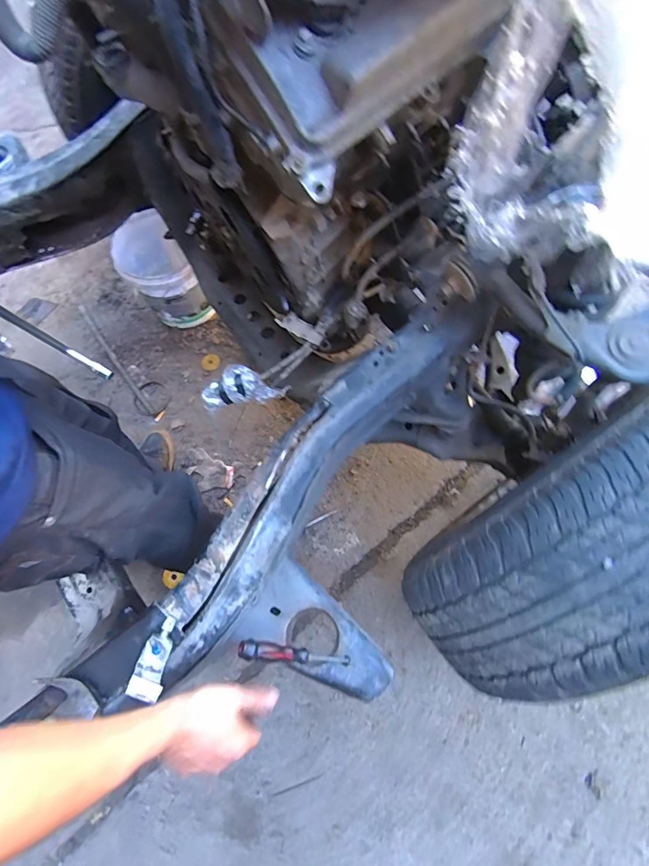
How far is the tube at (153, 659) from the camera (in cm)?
59.8
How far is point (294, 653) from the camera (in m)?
0.60
